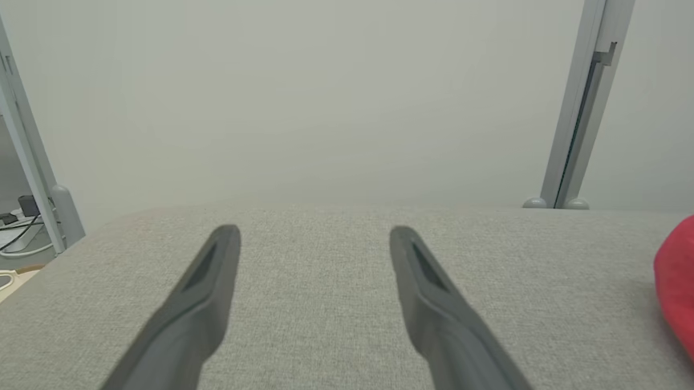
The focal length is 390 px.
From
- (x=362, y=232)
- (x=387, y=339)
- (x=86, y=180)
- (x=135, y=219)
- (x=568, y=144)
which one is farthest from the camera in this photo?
(x=86, y=180)

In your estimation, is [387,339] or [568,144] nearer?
[387,339]

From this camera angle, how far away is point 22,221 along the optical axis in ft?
3.844

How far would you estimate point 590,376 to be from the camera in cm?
22.5

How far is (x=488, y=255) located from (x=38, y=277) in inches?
16.64

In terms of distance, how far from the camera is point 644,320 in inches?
10.38

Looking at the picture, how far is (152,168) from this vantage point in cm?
78.3

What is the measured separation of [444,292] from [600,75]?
0.700 meters

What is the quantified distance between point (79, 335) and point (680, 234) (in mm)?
406

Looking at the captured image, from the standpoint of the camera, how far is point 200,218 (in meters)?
0.435

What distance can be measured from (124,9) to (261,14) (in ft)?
0.780

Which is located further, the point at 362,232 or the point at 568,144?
the point at 568,144

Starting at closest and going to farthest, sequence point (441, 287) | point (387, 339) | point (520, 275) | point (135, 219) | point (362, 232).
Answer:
point (441, 287) → point (387, 339) → point (520, 275) → point (362, 232) → point (135, 219)

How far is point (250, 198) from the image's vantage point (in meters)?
0.784

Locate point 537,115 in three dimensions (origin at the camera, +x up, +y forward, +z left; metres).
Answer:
(0.130, 0.666, -0.311)

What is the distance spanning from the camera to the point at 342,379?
0.227 metres

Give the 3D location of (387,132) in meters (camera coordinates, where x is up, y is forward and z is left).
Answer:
(0.110, 0.702, -0.070)

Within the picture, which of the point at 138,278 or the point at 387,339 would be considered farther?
the point at 138,278

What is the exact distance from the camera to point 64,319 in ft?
0.918

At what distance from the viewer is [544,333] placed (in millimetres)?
255

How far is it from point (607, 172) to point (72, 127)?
3.298ft

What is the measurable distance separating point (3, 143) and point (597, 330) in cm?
257.0

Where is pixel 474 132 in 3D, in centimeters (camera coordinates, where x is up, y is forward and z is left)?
(10.6, 68.8, -21.6)
